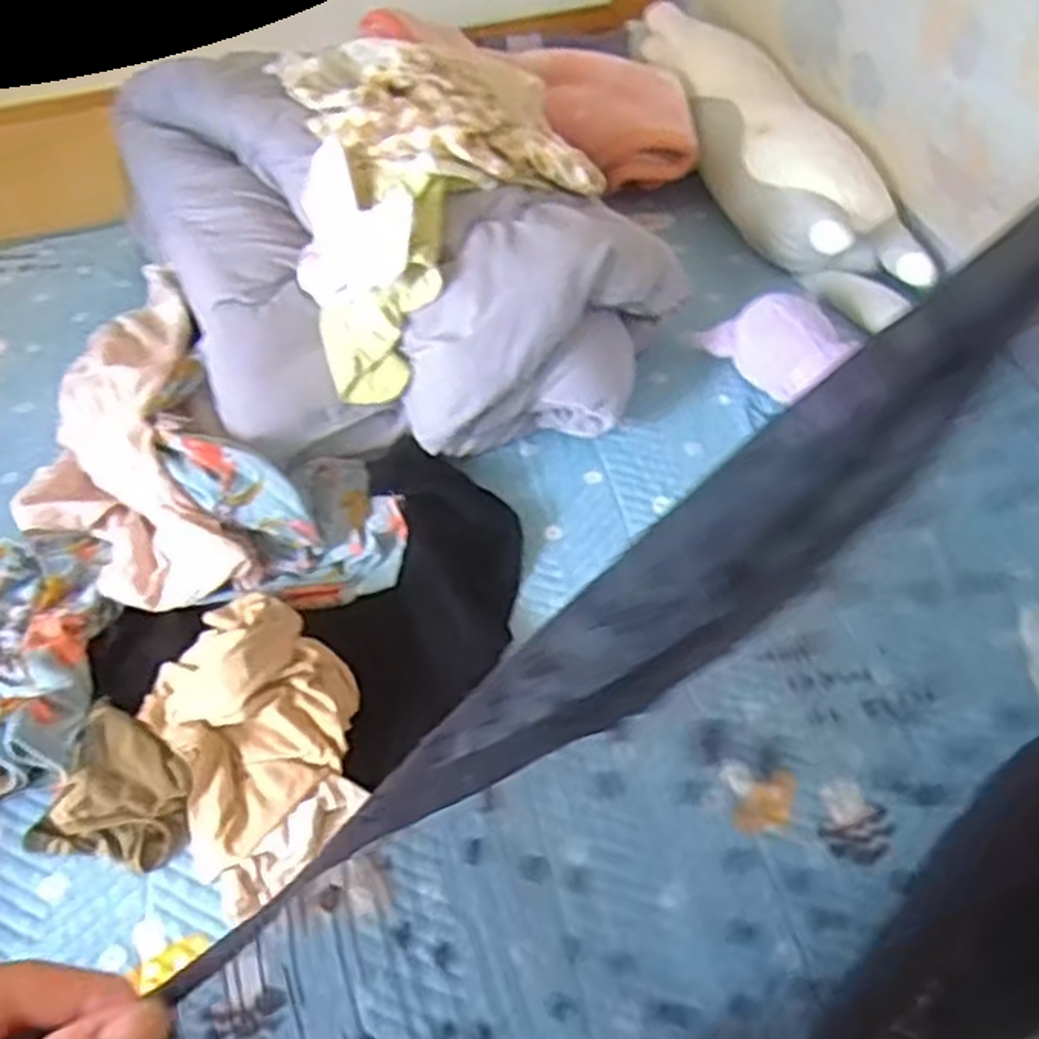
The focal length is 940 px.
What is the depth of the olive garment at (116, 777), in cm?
93.5
